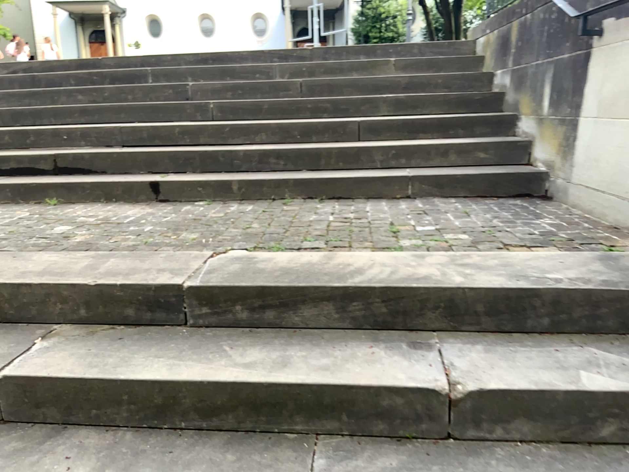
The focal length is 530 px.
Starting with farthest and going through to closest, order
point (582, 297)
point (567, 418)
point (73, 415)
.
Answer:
point (582, 297), point (73, 415), point (567, 418)

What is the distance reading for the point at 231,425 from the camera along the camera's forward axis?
138 cm

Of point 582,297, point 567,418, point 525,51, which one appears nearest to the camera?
point 567,418

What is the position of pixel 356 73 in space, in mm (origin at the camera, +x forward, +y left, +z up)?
(4223, -376, 1297)

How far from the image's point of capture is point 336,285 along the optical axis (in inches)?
63.1

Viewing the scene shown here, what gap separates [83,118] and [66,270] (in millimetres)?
2667

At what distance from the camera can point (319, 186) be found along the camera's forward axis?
10.3 feet

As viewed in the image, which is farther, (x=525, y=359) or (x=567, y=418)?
(x=525, y=359)

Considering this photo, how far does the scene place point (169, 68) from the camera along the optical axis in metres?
4.69

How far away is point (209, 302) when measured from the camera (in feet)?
5.41

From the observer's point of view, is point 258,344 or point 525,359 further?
point 258,344

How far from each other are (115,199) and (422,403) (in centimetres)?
236

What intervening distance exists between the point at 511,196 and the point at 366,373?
195cm

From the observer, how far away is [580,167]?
2.59 m

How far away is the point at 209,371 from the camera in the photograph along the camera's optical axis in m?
1.40

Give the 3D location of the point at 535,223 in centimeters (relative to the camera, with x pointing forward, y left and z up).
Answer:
(226, -97, 5)

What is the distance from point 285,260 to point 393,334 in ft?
1.62

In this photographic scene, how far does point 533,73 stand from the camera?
10.9 ft

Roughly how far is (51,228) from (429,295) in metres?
1.88

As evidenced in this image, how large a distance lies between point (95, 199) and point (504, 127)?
2.57m

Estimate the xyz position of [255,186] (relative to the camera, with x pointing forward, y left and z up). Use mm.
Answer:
(3211, 326, 300)

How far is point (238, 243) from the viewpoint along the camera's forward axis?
7.12 feet

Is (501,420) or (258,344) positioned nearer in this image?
(501,420)
